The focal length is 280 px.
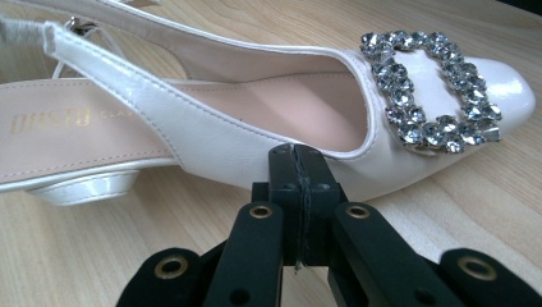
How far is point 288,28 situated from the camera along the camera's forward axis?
0.618ft

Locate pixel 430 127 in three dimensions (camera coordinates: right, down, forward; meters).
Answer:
(0.057, -0.009, 0.099)

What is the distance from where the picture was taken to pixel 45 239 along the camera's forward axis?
155 millimetres

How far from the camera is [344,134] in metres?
0.11

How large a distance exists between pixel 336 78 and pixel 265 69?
3.1 centimetres

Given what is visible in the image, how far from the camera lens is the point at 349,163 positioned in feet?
0.29

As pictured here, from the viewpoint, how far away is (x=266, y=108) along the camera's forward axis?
12.5 cm

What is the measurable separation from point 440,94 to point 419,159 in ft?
0.09

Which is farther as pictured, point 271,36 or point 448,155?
point 271,36

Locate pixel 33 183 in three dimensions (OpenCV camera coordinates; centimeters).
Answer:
(-9.2, 1.2, 10.7)

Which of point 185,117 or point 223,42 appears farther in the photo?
point 223,42

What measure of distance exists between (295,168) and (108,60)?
62 mm

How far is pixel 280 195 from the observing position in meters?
0.07

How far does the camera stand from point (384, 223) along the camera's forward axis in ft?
0.21

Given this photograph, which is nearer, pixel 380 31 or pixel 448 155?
pixel 448 155

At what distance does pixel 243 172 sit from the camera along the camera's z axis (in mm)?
94
